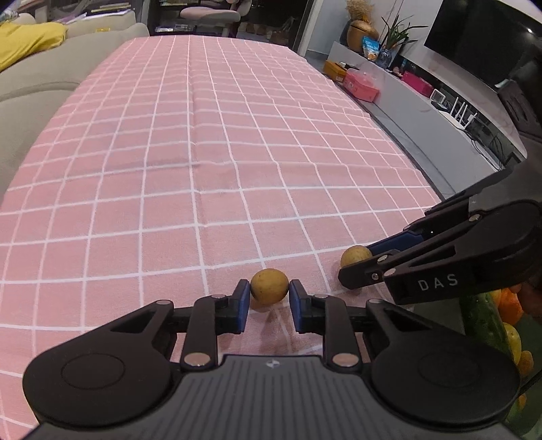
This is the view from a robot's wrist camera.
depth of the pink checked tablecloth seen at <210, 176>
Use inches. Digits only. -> 9.6
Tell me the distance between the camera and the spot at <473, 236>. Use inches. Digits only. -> 3.3
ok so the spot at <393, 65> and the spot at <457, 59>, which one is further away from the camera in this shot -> spot at <393, 65>
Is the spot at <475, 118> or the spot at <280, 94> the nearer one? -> spot at <280, 94>
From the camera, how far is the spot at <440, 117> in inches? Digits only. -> 48.6
